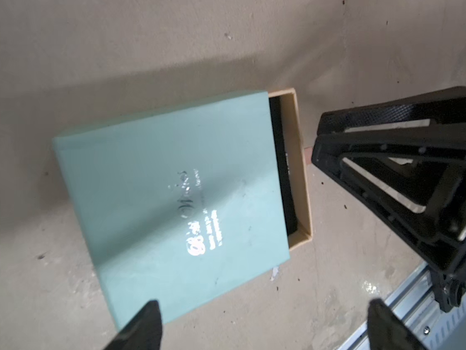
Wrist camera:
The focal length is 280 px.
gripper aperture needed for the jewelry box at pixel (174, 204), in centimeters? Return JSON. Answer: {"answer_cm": 11.3}
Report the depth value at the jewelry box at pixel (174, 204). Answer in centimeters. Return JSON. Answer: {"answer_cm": 12.2}
